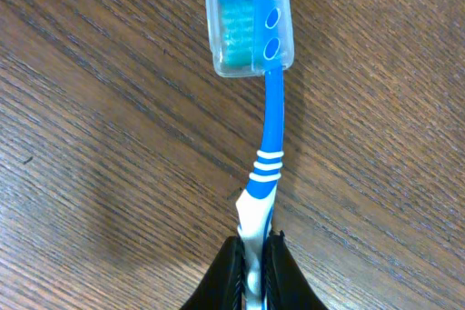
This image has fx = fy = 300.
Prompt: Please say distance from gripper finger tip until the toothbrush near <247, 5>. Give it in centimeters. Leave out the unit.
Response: 7.4

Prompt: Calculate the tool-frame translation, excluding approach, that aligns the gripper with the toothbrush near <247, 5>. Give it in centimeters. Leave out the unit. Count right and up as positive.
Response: (-0.2, 7.1)

